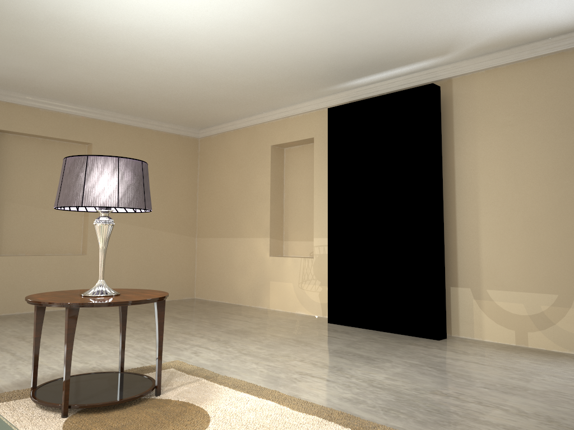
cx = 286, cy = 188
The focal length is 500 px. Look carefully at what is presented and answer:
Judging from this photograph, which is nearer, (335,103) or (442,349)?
(442,349)

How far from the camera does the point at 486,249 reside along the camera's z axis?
13.3ft

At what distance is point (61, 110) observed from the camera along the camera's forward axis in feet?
18.7

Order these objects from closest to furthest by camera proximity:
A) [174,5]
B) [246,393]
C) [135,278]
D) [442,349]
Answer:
[246,393], [174,5], [442,349], [135,278]

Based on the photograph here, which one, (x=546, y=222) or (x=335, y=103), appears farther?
(x=335, y=103)

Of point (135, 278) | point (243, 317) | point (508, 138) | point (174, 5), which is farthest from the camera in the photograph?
point (135, 278)

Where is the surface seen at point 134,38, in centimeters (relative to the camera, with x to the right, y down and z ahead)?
(-121, -118, 392)

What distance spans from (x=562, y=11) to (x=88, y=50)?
3626 millimetres

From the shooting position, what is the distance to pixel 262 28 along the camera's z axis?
370cm

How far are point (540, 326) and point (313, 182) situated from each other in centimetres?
283

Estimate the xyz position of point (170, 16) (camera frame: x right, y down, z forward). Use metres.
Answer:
(-0.83, -1.22, 3.52)

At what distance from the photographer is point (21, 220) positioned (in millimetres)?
5482

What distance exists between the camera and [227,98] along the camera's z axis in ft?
18.1

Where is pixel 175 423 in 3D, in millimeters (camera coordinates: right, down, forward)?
(-474, 997, 2103)

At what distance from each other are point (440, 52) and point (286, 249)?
2.94 meters

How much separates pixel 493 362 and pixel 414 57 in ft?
8.16

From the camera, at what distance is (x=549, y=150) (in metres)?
3.79

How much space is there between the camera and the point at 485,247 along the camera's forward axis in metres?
4.07

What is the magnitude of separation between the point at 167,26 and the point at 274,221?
2888 mm

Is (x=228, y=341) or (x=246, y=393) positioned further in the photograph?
(x=228, y=341)

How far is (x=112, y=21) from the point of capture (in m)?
3.61

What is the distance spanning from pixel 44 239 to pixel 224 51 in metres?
3.19

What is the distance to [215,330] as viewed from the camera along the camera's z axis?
440 centimetres
